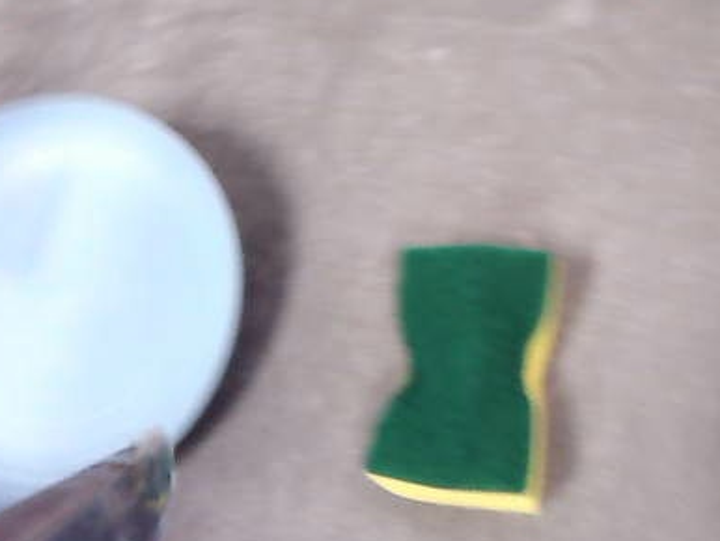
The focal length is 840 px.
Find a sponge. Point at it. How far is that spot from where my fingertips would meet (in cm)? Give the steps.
Where the fingertips would meet: pixel (465, 458), depth ≈ 13.4 cm
Sponge: pixel (461, 433), depth ≈ 32.0 cm
Forward = object depth − fingertip depth = 32.0 − 13.4 = 18.6 cm
Right of the fingertips ≈ -0.2 cm
Down from the fingertips ≈ 2.7 cm
Straight-line distance = √(forward² + right² + down²) = √(18.6² + (-0.2)² + 2.7²) = 18.8 cm
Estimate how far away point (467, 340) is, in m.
0.33
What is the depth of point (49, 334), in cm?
42.9
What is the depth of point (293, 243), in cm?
41.8
